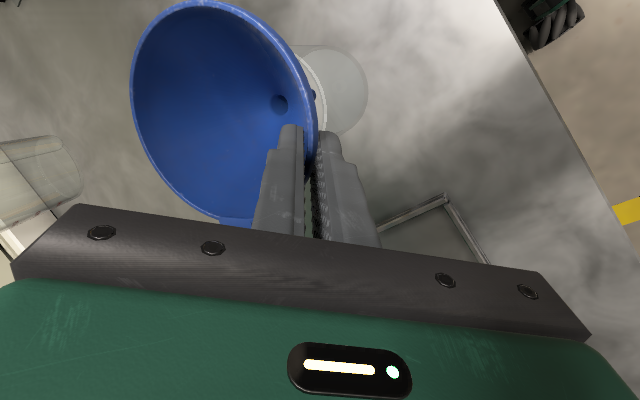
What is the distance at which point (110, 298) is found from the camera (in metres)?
0.052

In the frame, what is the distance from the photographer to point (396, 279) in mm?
72

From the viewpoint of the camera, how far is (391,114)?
0.299m

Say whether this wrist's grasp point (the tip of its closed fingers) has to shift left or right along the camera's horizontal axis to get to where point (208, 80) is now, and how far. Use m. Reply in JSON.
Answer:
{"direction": "left", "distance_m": 0.062}

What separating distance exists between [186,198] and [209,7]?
0.106m

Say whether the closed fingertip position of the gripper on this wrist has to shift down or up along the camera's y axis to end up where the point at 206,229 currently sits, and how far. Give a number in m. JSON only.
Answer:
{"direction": "down", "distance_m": 0.034}

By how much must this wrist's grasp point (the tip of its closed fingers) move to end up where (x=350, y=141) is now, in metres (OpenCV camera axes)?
(0.036, -0.028, 0.140)

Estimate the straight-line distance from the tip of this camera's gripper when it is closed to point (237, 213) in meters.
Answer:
0.059

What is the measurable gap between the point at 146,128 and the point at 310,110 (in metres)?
0.111

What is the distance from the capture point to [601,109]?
92.4 centimetres

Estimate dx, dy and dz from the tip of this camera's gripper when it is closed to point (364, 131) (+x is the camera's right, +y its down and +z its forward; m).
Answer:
(0.048, -0.036, 0.131)

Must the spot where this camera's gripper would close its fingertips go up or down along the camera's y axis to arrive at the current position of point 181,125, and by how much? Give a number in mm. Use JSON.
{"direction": "up", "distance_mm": 19}

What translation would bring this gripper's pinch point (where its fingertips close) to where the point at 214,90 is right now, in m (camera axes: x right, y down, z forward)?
(-0.060, -0.042, 0.032)

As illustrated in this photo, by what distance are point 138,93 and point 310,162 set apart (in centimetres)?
11.1

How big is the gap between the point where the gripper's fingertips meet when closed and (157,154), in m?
0.096

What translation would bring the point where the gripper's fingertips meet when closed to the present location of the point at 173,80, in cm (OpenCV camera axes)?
(-7.9, -4.3, 1.7)

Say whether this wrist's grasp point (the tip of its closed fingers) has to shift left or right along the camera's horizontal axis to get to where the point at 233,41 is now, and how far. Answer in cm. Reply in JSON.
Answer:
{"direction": "left", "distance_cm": 3.9}

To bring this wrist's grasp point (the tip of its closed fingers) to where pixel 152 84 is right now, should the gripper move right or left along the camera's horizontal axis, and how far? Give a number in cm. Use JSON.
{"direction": "left", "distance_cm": 9.0}

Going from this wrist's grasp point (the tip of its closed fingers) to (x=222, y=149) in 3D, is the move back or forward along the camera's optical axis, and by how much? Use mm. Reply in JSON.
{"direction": "forward", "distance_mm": 42}

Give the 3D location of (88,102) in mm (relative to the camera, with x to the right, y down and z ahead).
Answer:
(-301, -127, 442)
